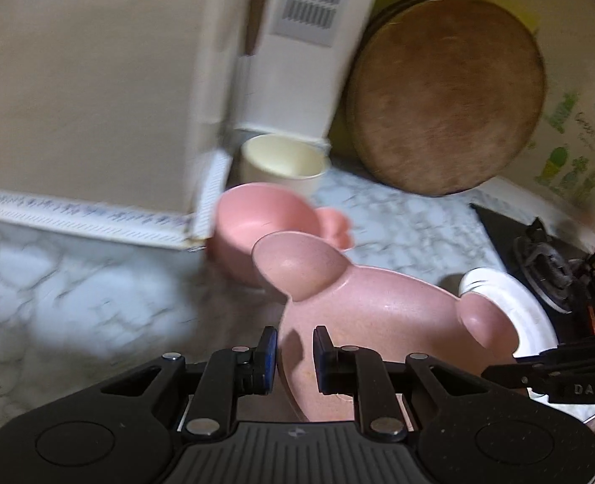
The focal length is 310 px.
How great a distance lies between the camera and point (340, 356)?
10.5 centimetres

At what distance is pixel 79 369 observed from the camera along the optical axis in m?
0.202

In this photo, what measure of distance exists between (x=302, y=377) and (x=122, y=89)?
0.210 m

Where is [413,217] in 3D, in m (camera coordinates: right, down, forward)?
(0.195, -0.042, 0.502)

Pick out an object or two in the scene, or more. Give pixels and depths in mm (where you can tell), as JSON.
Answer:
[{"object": "gas stove", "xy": [546, 255], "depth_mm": 482}, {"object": "white plate", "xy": [508, 310]}, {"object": "round wooden board", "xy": [445, 91], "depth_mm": 401}]

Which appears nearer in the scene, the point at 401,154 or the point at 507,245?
the point at 401,154

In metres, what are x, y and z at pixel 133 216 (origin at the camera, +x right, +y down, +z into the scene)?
(-0.145, -0.024, 0.251)

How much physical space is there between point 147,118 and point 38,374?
0.756 feet

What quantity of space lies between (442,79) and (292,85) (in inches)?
8.81

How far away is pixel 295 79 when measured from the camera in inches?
15.85

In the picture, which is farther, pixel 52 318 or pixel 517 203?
pixel 517 203

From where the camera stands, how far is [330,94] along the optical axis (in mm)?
420

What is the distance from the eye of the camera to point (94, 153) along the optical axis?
0.205m

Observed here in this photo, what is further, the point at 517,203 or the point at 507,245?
the point at 517,203

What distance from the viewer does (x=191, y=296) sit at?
0.941ft

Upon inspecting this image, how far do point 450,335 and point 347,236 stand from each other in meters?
0.219

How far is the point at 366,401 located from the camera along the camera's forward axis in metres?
0.067

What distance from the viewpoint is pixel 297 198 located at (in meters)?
0.350
